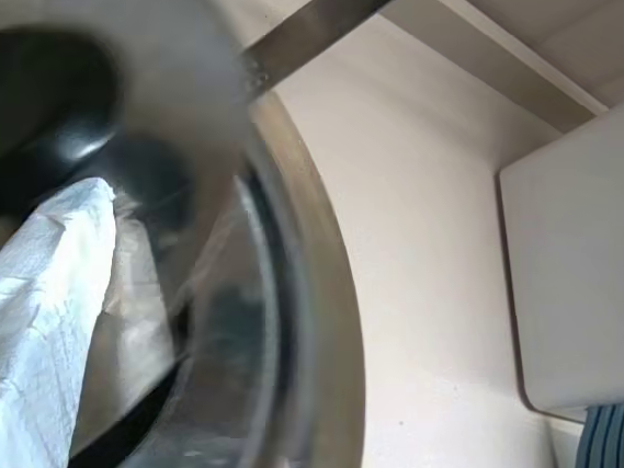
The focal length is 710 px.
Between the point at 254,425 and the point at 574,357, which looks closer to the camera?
the point at 254,425

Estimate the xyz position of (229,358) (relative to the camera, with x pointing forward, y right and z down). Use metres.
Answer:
(0.221, -0.025, 0.039)

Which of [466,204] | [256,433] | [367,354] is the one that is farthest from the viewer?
[466,204]

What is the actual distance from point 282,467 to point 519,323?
163 mm

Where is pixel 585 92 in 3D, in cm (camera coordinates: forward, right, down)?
(44.8, 17.7, -9.2)

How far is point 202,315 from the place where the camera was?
22.2 centimetres

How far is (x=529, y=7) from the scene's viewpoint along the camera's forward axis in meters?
0.388

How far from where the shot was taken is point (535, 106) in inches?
17.24

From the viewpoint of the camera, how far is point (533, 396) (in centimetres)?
32.6

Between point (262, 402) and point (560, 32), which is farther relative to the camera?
point (560, 32)

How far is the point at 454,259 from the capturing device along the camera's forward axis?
33.5cm

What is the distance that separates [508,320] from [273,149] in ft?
0.510

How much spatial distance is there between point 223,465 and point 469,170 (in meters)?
0.221

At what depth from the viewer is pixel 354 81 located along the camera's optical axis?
1.079 ft

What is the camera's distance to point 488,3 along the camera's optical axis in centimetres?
38.5

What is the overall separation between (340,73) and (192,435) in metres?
0.184

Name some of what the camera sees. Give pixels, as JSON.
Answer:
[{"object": "black knob", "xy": [8, 115]}]

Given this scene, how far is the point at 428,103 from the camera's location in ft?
1.203
